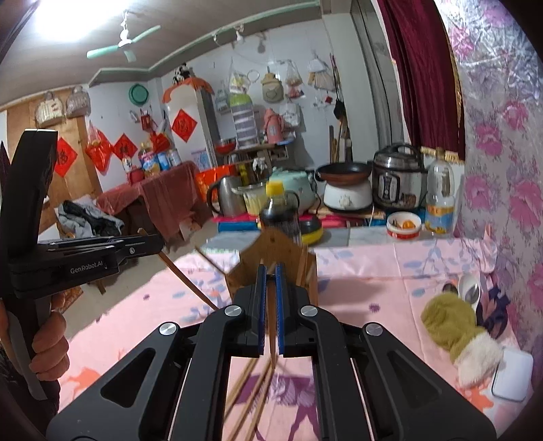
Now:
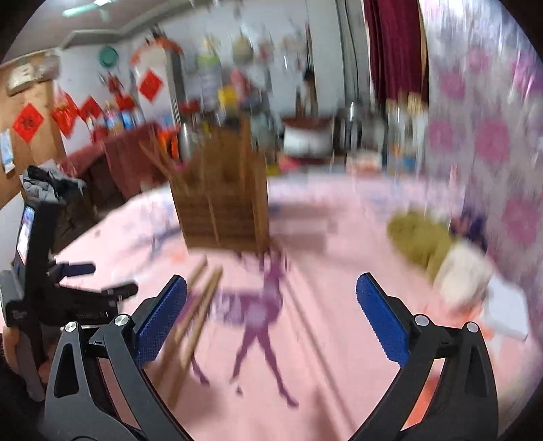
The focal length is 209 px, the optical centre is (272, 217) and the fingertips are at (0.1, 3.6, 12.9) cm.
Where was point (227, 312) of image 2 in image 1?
[283, 393]
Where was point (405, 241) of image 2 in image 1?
[436, 328]
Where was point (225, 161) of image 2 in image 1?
[277, 257]
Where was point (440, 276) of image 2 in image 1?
[458, 361]
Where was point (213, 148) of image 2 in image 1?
[264, 240]
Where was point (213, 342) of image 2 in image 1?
[272, 417]
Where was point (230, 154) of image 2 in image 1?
[282, 252]
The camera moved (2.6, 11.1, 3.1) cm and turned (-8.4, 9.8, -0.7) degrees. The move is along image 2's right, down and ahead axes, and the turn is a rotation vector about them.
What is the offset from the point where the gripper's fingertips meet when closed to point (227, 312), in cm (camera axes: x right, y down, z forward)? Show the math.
Same point in image 1: (283, 393)
Lens distortion: too large to triangulate
Depth by eye ≈ 22.7 cm
Right of the camera ≈ -5.3 cm
Down from the camera ≈ 11.4 cm
From the fingertips = (right, down, depth) − fingertips = (-5.3, 11.4, 22.7) − (0.1, 3.6, 12.9) = (-5.4, 7.8, 9.8) cm
Between the fingers? no
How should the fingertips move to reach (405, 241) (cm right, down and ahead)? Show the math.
Same point in image 1: (436, 328)
Lens distortion: too large to triangulate
Depth by eye ≈ 25.4 cm
Right of the camera ≈ 19.1 cm
Down from the camera ≈ 3.5 cm
From the fingertips = (right, down, depth) − fingertips = (19.1, 3.5, 25.4) − (0.1, 3.6, 12.9) = (19.0, -0.1, 12.5) cm
Between the fingers? no
